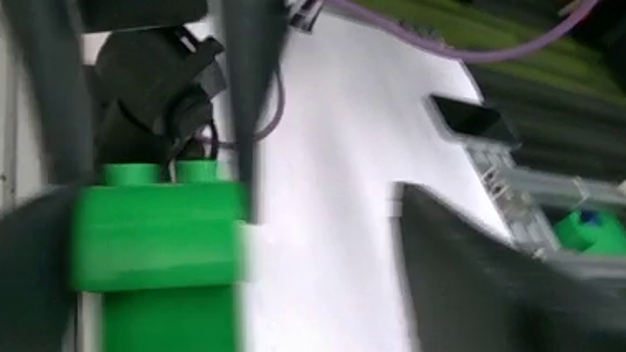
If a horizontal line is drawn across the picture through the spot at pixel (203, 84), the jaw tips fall below it.
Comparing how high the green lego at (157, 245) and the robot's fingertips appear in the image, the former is lower.
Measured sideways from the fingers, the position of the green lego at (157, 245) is 1.5 centimetres to the left.
